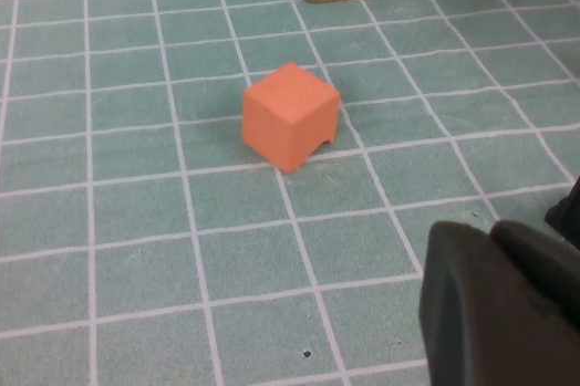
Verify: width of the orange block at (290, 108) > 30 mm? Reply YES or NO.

YES.

